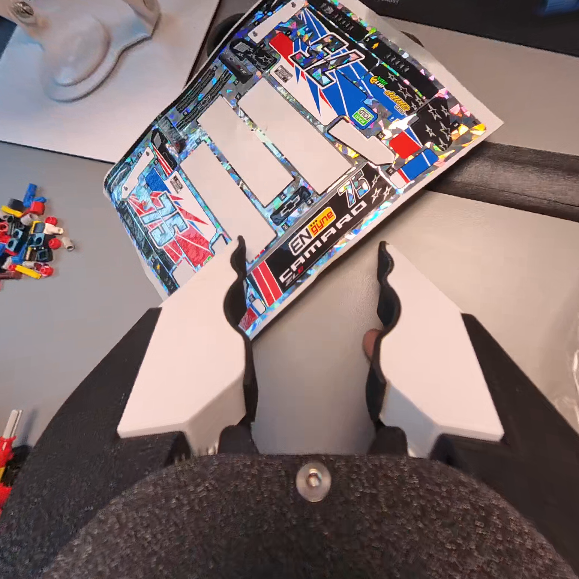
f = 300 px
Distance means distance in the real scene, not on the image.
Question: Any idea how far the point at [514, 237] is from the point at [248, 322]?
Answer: 137 millimeters

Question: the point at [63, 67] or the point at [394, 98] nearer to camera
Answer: the point at [394, 98]

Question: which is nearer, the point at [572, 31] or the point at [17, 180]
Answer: the point at [572, 31]

